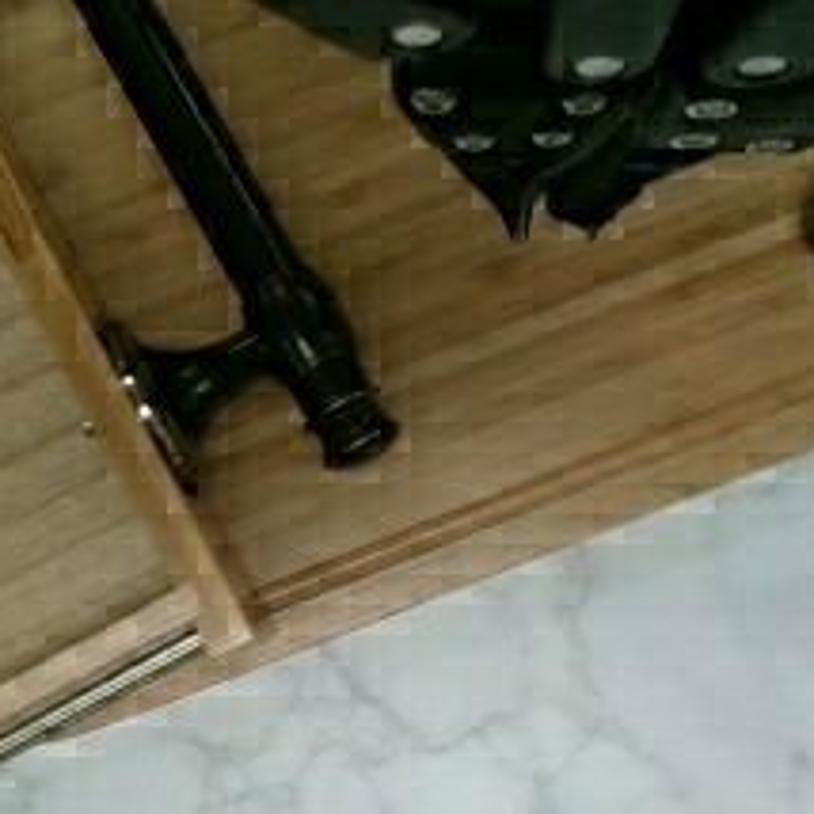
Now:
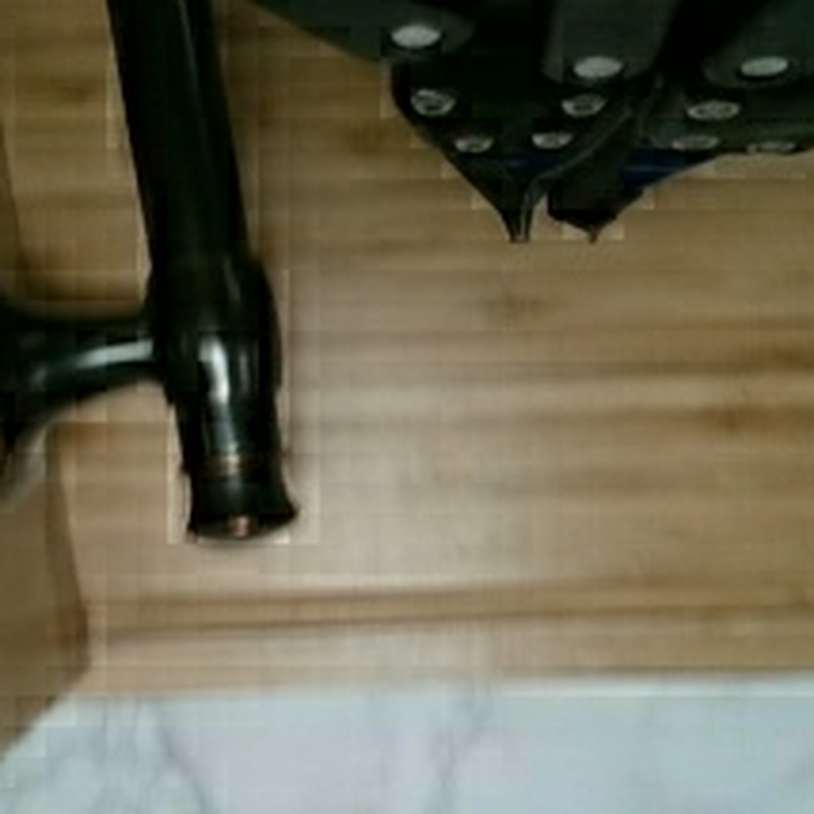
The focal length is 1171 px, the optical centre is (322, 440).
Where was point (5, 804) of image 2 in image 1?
[242, 776]
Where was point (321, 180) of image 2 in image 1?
[324, 222]
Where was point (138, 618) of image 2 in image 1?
[300, 585]
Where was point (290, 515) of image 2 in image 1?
[394, 431]
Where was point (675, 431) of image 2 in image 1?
[647, 310]
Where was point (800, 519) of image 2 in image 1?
[764, 341]
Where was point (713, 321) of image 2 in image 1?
[644, 223]
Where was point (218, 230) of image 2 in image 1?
[276, 252]
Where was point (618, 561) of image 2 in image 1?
[642, 418]
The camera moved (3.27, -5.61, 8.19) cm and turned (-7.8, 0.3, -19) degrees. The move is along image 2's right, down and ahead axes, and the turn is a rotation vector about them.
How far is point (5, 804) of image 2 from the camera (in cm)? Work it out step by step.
Match in image 1: (242, 776)
Lens distortion: small
With the camera's turn undone = (242, 776) rotated by (7.8, -0.3, 19) degrees = (162, 568)
Disparity in y = 568 - 804 = -236 px
Pixels from centre = 568 - 440 = 128 px
Depth = (focal length * move down - pixels from centre * move ahead) / disparity = (1171 * (-5.61) - 128 * 8.19) / (-236) = (-6569.31 - 1048.32) / (-236) = -7617.63 / (-236) = 32.3 cm
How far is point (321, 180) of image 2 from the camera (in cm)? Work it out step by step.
Match in image 1: (324, 222)
Lens distortion: small
With the camera's turn undone = (324, 222) rotated by (7.8, -0.3, 19) degrees = (418, 67)
Disparity in y = 67 - 180 = -113 px
Pixels from centre = 67 - 440 = -373 px
Depth = (focal length * move down - pixels from centre * move ahead) / disparity = (1171 * (-5.61) - (-373) * 8.19) / (-113) = (-6569.31 - (-3054.87)) / (-113) = -3514.44 / (-113) = 31.1 cm
